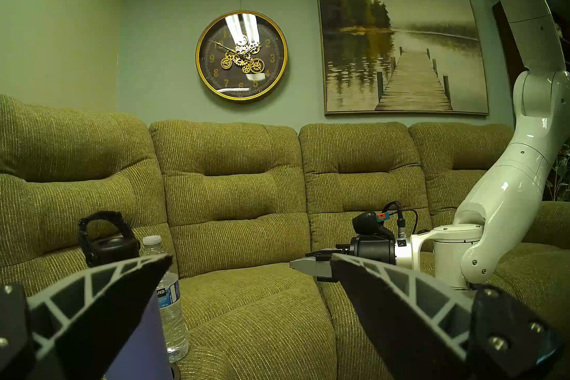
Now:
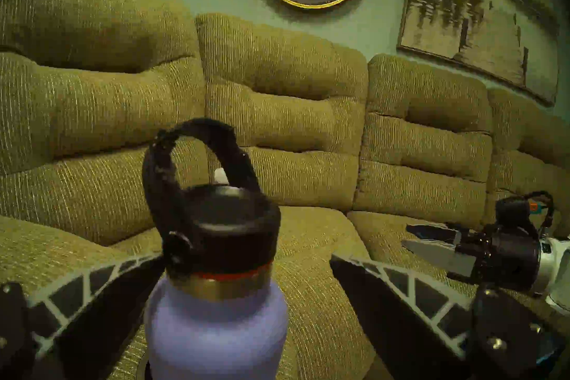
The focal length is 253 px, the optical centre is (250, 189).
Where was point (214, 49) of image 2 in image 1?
[167, 149]
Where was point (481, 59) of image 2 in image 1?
[402, 102]
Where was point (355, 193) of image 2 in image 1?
[311, 244]
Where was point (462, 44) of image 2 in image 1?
[380, 95]
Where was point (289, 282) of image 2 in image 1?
[238, 325]
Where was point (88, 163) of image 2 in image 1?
[70, 254]
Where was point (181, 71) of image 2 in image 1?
[141, 171]
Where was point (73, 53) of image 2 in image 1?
[53, 170]
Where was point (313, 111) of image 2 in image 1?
[257, 183]
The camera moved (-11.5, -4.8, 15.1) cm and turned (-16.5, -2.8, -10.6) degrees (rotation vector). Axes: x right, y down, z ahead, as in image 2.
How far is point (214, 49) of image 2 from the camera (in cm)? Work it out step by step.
In image 1: (167, 149)
Lens distortion: small
Corrected for the turn = (167, 149) rotated by (16.5, 2.8, 10.6) degrees = (189, 55)
Parallax in x = 189 - 214 = -25 px
Pixels from centre = 189 - 250 = -61 px
Depth = (focal length * move right - pixels from centre * move ahead) / parallax = (253 * (-11.5) - (-61) * 15.1) / (-25) = (-2909.5 - (-921.1)) / (-25) = -1988.4 / (-25) = 79.5 cm
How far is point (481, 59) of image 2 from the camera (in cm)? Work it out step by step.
In image 1: (402, 102)
Lens distortion: too large to triangulate
Depth by eye: about 114.5 cm
